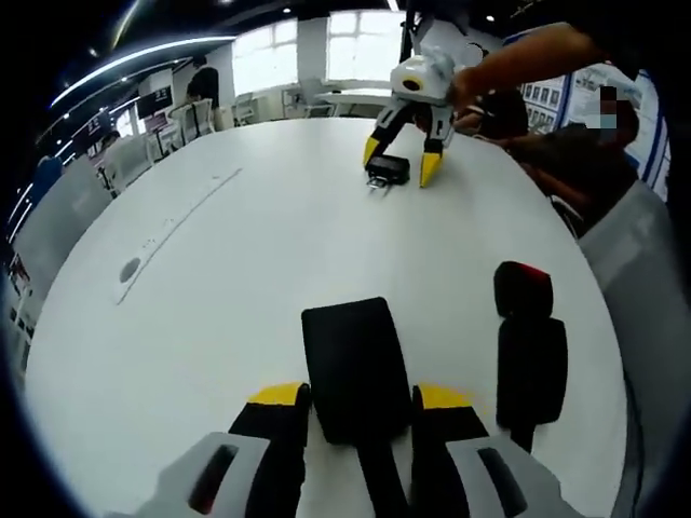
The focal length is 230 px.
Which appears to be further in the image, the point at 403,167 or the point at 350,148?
the point at 350,148

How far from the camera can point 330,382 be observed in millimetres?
99

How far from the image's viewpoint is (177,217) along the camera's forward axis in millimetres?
244

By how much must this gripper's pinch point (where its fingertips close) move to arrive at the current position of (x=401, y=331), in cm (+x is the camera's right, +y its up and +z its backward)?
(2.6, 2.2, -3.2)

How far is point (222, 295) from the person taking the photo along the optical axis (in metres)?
0.163

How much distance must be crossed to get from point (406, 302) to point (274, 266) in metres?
0.111

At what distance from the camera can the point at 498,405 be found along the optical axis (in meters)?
0.105

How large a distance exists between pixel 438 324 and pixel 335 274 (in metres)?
0.087

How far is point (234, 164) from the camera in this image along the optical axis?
0.350 m

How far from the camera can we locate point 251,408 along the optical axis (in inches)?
2.90

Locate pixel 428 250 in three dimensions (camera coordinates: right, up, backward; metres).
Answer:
(0.063, 0.023, -0.197)

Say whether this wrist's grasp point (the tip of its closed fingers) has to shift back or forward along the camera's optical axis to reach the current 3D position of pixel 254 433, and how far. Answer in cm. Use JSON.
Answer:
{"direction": "back", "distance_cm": 5.6}

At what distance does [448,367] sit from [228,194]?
1.081ft

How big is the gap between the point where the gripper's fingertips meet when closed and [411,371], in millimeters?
33

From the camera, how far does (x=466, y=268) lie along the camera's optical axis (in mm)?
184

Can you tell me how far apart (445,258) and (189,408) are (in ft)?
0.773

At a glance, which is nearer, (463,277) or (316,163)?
(463,277)

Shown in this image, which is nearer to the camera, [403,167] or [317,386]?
[317,386]

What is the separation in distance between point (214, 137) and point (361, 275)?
82.2 cm

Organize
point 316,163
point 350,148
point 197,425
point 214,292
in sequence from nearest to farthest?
point 197,425 → point 214,292 → point 316,163 → point 350,148

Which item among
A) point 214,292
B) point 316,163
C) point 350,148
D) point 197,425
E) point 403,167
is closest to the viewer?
point 197,425

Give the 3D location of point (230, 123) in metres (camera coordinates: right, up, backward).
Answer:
(-1.876, 2.269, -2.412)

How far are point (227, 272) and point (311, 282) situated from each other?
0.265 feet

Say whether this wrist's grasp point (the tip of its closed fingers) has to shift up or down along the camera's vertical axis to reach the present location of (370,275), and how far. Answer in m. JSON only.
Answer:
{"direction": "up", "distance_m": 0.059}

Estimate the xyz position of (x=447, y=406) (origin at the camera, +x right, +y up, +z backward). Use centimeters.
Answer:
(3.7, -5.3, -7.8)

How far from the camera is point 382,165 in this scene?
10.31 inches

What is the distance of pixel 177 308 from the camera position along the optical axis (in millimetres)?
153
